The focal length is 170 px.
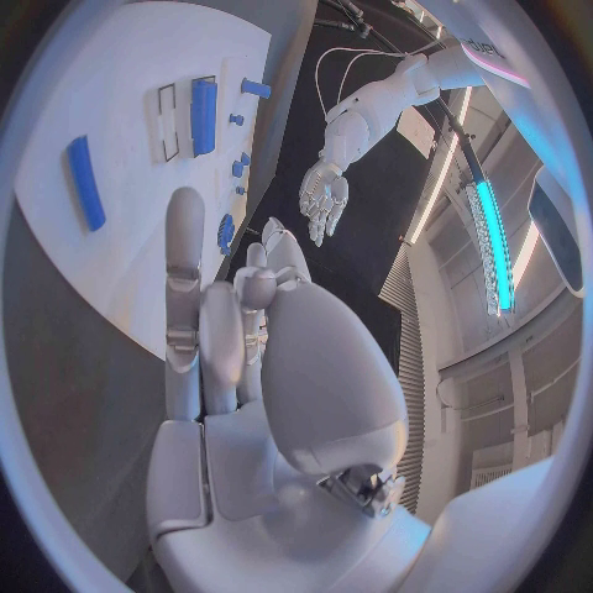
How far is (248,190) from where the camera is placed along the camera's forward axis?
1.442ft

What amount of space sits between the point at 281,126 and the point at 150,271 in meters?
0.647

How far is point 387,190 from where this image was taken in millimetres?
897

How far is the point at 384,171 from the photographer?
2.766 ft

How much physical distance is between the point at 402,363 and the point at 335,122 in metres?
1.518

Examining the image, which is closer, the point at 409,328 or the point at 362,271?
the point at 362,271

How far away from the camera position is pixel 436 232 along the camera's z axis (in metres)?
2.247

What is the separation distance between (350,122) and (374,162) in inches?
30.24

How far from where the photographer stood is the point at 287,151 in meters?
0.764

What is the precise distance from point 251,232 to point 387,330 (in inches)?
44.87

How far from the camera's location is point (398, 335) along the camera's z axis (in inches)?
45.27

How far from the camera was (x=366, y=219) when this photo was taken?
99.0cm

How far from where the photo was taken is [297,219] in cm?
101.2

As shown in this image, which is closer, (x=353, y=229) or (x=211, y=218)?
(x=211, y=218)

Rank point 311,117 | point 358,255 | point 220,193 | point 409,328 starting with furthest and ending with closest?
point 409,328 → point 358,255 → point 311,117 → point 220,193

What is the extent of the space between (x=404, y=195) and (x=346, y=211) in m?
0.443

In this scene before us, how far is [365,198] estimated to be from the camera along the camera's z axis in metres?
0.931

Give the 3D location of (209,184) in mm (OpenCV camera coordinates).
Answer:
(-123, -137, 216)

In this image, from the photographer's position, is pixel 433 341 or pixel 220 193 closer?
pixel 220 193

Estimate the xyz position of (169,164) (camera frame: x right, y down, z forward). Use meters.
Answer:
(-0.121, -0.106, 0.122)

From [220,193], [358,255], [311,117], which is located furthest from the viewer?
[358,255]

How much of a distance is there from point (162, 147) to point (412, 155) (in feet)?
4.284

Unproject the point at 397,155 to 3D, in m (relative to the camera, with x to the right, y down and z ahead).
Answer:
(0.683, -0.723, 0.786)
